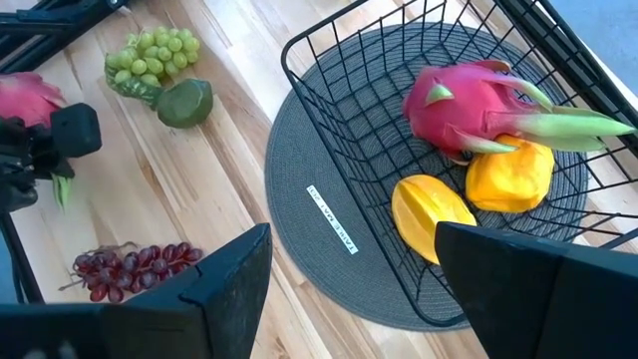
Operator: To approach the yellow pepper located at <508, 179>, should a gripper at the image's centre head left or right in the picture?
Robot: right
Operator: Suppose the image is mirrored across its vertical midline. Is the basket located at <440, 33> then left or right of centre?
Robot: left
